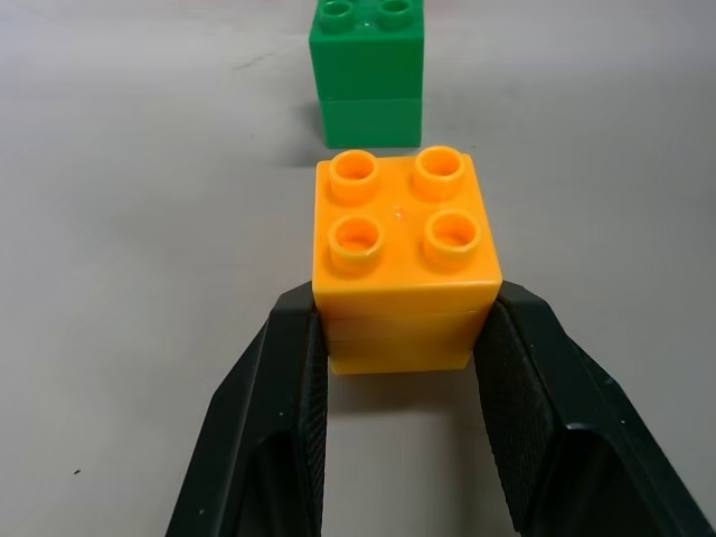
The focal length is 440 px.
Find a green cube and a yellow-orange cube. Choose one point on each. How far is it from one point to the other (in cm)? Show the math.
Green cube: at (369, 74), depth ≈ 12.1 cm
Yellow-orange cube: at (405, 262), depth ≈ 7.6 cm
Gap across the image ≈ 5.3 cm
Depth gap = 12.1 − 7.6 = 4.5 cm
Total distance = √(gap across the image² + depth gap²) = √(5.3² + 4.5²) = 7.0 cm
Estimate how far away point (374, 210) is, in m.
0.083
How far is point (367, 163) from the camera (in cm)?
8.6
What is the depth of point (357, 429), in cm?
8.5
